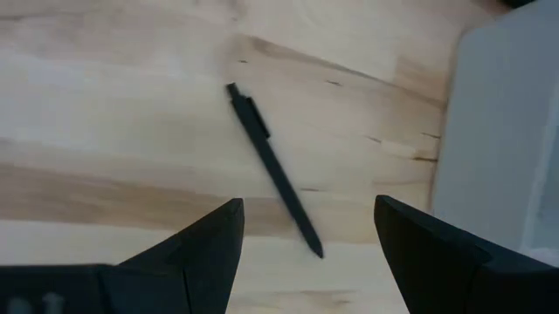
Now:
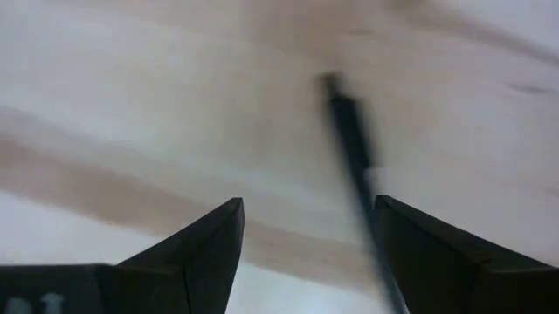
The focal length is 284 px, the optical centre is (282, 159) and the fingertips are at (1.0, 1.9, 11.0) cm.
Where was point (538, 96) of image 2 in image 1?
[341, 87]
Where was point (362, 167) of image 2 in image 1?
[265, 138]
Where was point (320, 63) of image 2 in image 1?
[221, 80]
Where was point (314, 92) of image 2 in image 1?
[223, 96]
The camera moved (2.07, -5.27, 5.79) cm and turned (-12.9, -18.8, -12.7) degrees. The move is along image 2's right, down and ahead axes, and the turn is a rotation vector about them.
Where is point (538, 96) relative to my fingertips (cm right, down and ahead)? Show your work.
In image 1: (341, 87)
Lens distortion: small
With the camera's turn undone = (341, 87) rotated by (12.9, 18.8, 12.7) degrees = (488, 27)
Shift in y = 27 - 96 = -69 px
Pixels from centre = 27 - 159 = -132 px
Depth = (focal length * move down - pixels from centre * move ahead) / shift = (284 * (-5.27) - (-132) * 5.79) / (-69) = (-1496.68 - (-764.28)) / (-69) = -732.4 / (-69) = 10.6 cm
Right of the camera ≈ 9.7 cm
Down from the camera ≈ -2.4 cm
Offset = (right, down, depth) - fingertips = (9.7, -2.4, 10.6) - (1.0, 1.9, 11.0) = (8.7, -4.3, -0.4) cm
Would the fingertips close on that exact spot? no
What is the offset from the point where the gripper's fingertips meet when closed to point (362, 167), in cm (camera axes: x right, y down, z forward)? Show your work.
In image 1: (265, 138)
Lens distortion: small
With the camera's turn undone = (265, 138) rotated by (12.9, 18.8, 12.7) degrees = (374, 77)
Shift in y = 77 - 167 = -90 px
Pixels from centre = 77 - 159 = -82 px
Depth = (focal length * move down - pixels from centre * move ahead) / shift = (284 * (-5.27) - (-82) * 5.79) / (-90) = (-1496.68 - (-474.78)) / (-90) = -1021.9 / (-90) = 11.4 cm
Right of the camera = (x - centre x) * depth / focal length = (362 - 282) * 11.4 / 284 = 3.2 cm
Down from the camera = (y - centre y) * depth / focal length = (167 - 159) * 11.4 / 284 = 0.3 cm
Offset = (right, down, depth) - fingertips = (3.2, 0.3, 11.4) - (1.0, 1.9, 11.0) = (2.2, -1.6, 0.4) cm
Would the fingertips close on that exact spot? maybe
